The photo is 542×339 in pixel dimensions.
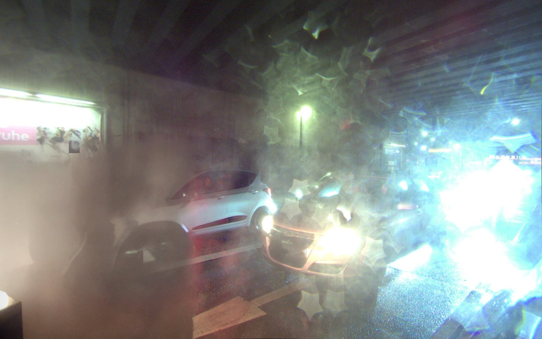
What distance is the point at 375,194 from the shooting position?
5450 mm

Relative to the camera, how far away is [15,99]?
810 cm

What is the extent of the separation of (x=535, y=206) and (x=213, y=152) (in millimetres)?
12961

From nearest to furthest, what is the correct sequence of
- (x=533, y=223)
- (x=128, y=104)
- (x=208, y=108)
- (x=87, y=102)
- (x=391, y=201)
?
(x=391, y=201) → (x=533, y=223) → (x=87, y=102) → (x=128, y=104) → (x=208, y=108)

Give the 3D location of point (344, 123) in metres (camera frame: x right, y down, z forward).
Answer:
(5.43, -2.88, 19.76)

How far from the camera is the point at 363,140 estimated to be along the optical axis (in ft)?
70.6

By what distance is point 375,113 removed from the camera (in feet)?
69.4

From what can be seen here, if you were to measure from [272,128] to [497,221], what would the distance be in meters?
10.1

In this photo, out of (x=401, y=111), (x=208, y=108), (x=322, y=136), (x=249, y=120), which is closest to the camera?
(x=208, y=108)

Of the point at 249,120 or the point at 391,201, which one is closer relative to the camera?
the point at 391,201

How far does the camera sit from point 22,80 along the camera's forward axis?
8275mm

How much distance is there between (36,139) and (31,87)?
1.52 m

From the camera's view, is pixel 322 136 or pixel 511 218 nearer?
pixel 511 218

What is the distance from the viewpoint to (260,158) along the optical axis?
575 inches

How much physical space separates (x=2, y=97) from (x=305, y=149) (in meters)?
13.4

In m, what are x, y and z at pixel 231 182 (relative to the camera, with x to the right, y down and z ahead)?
(-0.77, 0.33, 5.94)

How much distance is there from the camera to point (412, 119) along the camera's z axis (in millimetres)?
23122

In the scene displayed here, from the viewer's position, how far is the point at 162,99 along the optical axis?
1108 cm

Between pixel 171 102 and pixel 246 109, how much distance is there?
3.84 m

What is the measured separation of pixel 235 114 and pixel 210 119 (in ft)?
4.65

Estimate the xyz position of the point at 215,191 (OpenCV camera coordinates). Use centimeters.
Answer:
(-104, 49, 564)

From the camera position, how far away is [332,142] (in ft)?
61.9

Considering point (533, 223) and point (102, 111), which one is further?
point (102, 111)
